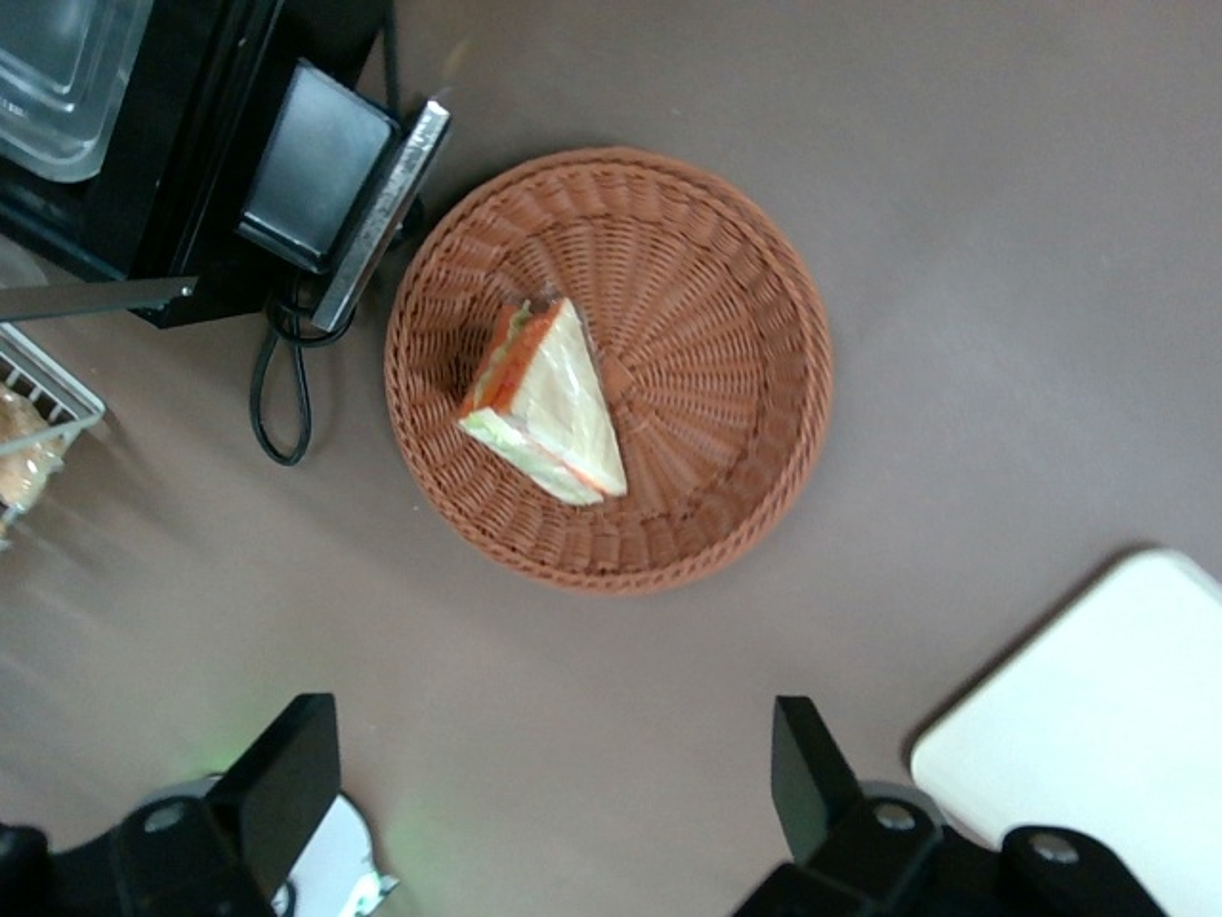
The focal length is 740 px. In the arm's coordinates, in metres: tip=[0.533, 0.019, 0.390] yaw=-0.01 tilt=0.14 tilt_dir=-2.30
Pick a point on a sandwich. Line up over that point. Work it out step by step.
Sandwich: at (531, 405)
Going straight down, the gripper lands at: (643, 401)
Error right in the image: about -0.059 m
Error up in the image: about 0.015 m
Image right, in the arm's axes = (cos(yaw), sin(yaw)) = (cos(-0.01), sin(-0.01)) = (1.000, -0.010)
Image up, in the arm's axes = (-sin(yaw), cos(yaw)) = (0.010, 1.000)
Move = error right * image right + error up * image up = -0.059 * (1.000, -0.010) + 0.015 * (0.010, 1.000) = (-0.059, 0.016) m
Goal = tip + move = (0.533, 0.019) + (-0.059, 0.016) = (0.474, 0.035) m
Distance to move = sqrt((-0.059)^2 + 0.016^2) = 0.061 m
Lined up already (within 0.02 m)? 0.061 >= 0.02, so no
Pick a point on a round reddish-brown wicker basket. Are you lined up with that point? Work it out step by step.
Round reddish-brown wicker basket: at (701, 306)
Going straight down, the gripper lands at: (643, 401)
Error right in the image: about 0.039 m
Error up in the image: about 0.065 m
Image right, in the arm's axes = (cos(yaw), sin(yaw)) = (cos(-0.01), sin(-0.01)) = (1.000, -0.010)
Image up, in the arm's axes = (-sin(yaw), cos(yaw)) = (0.010, 1.000)
Move = error right * image right + error up * image up = 0.039 * (1.000, -0.010) + 0.065 * (0.010, 1.000) = (0.040, 0.065) m
Goal = tip + move = (0.533, 0.019) + (0.040, 0.065) = (0.573, 0.084) m
Distance to move = sqrt(0.040^2 + 0.065^2) = 0.076 m
Lined up (within 0.02 m)? 0.076 >= 0.02, so no
